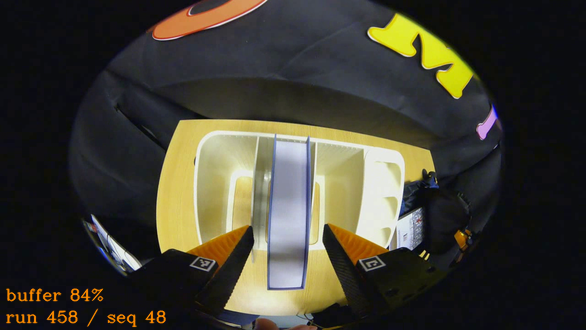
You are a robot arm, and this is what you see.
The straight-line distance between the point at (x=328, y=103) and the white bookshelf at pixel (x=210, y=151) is 28 cm.
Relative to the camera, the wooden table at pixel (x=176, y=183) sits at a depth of 30 cm.
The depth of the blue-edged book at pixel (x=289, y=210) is 11 cm.
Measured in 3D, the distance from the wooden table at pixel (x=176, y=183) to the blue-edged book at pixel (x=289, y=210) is 37 cm.
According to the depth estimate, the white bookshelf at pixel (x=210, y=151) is 19 cm from the camera.
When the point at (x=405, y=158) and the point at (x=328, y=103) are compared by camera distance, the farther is the point at (x=405, y=158).
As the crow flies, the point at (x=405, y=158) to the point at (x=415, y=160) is 8 cm.
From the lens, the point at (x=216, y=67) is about 19 cm away.
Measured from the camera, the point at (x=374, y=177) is 21 cm away.
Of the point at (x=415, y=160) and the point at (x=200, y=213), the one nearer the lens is the point at (x=200, y=213).
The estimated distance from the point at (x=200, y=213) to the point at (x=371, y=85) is 40 cm.
